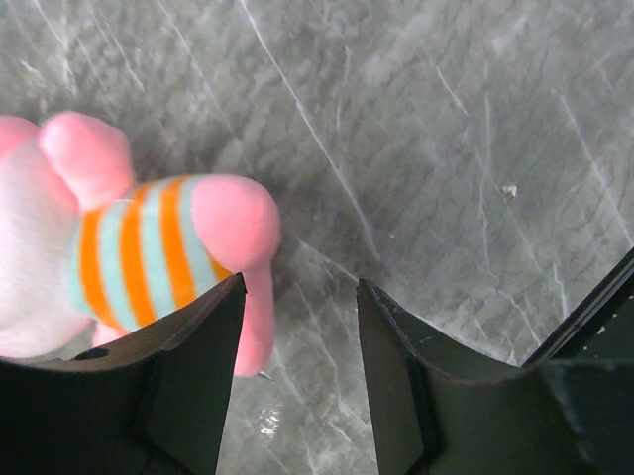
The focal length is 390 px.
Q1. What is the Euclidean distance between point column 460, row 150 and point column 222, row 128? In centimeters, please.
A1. 13.4 cm

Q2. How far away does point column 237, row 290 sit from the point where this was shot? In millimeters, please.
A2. It's 137 mm away.

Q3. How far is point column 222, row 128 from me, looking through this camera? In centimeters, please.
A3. The camera is 22.0 cm from point column 222, row 128.

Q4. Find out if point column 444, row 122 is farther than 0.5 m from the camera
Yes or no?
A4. No

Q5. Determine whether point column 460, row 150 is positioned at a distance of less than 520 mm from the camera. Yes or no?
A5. Yes

